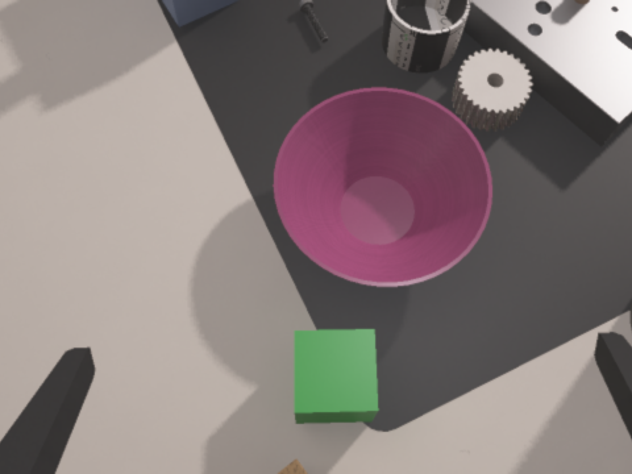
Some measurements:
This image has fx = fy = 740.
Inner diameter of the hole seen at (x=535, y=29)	1.0 centimeters
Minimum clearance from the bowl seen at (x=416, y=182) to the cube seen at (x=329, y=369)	2.3 centimeters
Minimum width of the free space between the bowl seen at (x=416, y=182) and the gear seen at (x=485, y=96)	2.9 centimeters
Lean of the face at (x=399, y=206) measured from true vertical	90°
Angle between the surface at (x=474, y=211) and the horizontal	49°
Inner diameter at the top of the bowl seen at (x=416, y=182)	11.5 centimeters
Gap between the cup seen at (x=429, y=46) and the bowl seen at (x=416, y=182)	4.1 centimeters
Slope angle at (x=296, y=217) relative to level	48°
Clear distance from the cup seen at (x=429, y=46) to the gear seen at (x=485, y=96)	1.3 centimeters
